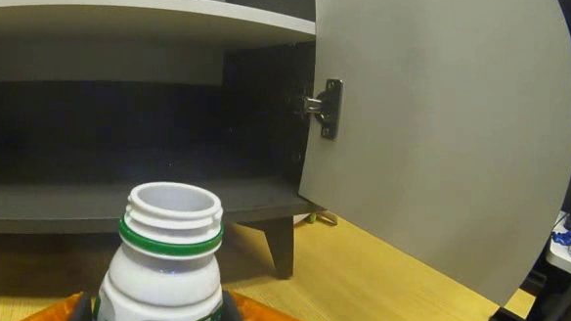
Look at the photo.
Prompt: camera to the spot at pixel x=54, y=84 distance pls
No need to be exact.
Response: Approx. 34 cm.

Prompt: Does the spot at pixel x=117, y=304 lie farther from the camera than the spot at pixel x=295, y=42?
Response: No.

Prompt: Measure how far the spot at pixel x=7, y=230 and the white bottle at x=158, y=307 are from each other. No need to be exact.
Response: Approx. 18 cm.

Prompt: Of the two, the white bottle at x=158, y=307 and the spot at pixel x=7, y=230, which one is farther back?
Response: The spot at pixel x=7, y=230.

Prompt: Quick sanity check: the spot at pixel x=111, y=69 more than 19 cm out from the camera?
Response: Yes.

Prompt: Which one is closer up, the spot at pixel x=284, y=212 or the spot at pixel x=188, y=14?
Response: The spot at pixel x=188, y=14.

